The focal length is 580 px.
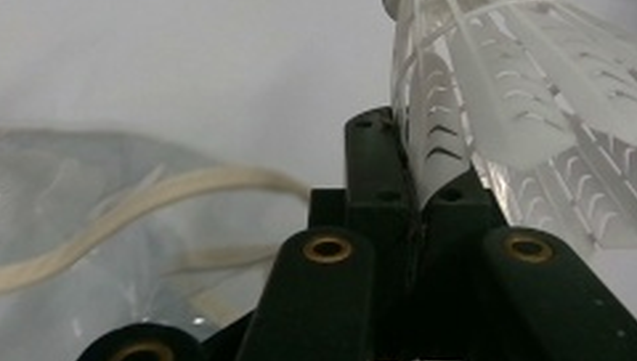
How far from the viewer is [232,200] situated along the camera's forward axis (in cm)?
33.2

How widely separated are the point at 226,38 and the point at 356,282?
332 millimetres

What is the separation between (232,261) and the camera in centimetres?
31.7

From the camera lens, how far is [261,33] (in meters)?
0.378

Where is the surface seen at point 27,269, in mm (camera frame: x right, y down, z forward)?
(-81, 25, 166)

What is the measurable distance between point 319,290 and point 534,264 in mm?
27

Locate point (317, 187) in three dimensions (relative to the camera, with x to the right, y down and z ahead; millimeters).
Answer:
(0, 3, 336)

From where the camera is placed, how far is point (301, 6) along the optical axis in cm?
38.6

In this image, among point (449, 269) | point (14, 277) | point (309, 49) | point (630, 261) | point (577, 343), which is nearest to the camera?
point (577, 343)

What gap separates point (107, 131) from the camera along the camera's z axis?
347 millimetres

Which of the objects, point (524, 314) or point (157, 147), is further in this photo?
point (157, 147)

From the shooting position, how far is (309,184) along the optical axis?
336 mm

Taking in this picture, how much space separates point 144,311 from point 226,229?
5.9 cm

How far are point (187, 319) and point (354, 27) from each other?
8.28 inches

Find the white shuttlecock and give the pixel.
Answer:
[518, 86]

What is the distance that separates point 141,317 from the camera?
0.300 metres

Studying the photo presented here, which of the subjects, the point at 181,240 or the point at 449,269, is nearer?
the point at 449,269

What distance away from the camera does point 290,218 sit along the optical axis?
328 millimetres
